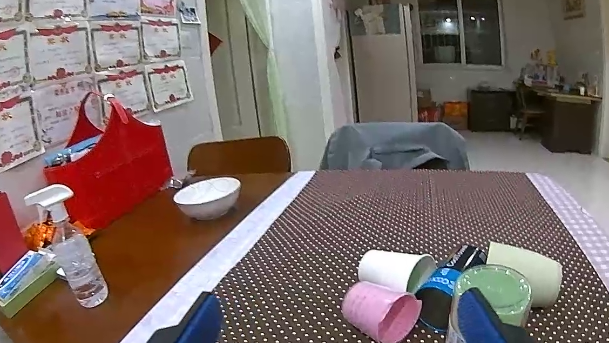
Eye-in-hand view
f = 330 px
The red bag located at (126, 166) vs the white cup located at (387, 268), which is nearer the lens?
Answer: The white cup.
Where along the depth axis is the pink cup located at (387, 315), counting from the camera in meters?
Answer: 0.331 m.
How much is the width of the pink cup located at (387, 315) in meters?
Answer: 0.054 m.
